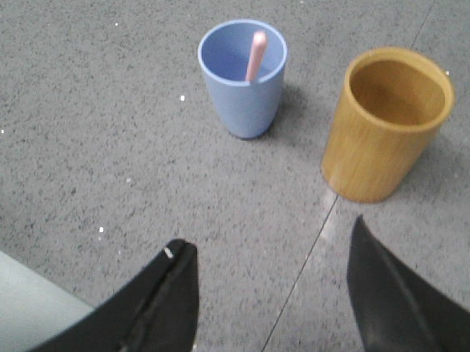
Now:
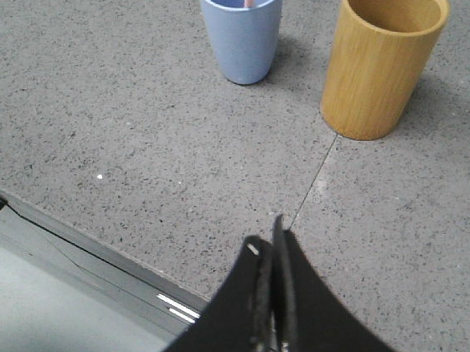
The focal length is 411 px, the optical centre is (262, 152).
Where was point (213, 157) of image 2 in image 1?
[212, 218]
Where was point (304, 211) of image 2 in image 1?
[302, 281]
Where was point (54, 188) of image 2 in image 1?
[55, 250]
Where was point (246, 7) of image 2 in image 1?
[248, 82]
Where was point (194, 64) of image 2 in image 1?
[196, 113]
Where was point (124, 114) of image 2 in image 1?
[124, 169]
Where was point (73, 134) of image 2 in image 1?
[73, 191]
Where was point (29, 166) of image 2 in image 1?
[30, 225]
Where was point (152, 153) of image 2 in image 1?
[152, 214]
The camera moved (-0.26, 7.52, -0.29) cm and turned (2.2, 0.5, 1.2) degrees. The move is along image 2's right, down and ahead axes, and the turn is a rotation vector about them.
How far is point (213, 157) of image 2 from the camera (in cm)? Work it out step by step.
Match in image 1: (212, 218)
Lens distortion: small
With the camera's turn undone = (212, 218) rotated by (-2.2, -0.5, -1.2) degrees = (210, 235)
Disparity in y = 235 - 157 = 78 px
Pixels from centre = 235 - 152 = 83 px
Depth = (focal length * move down - pixels from centre * move ahead) / disparity = (411 * 7.52 - 83 * (-0.29)) / 78 = (3090.72 - (-24.07)) / 78 = 3114.79 / 78 = 39.9 cm
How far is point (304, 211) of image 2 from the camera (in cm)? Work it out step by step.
Match in image 1: (302, 281)
Lens distortion: small
With the camera's turn undone = (302, 281) rotated by (-2.2, -0.5, -1.2) degrees = (302, 298)
Disparity in y = 298 - 211 = 87 px
Pixels from centre = 298 - 152 = 146 px
Depth = (focal length * move down - pixels from centre * move ahead) / disparity = (411 * 7.52 - 146 * (-0.29)) / 87 = (3090.72 - (-42.34)) / 87 = 3133.06 / 87 = 36.0 cm
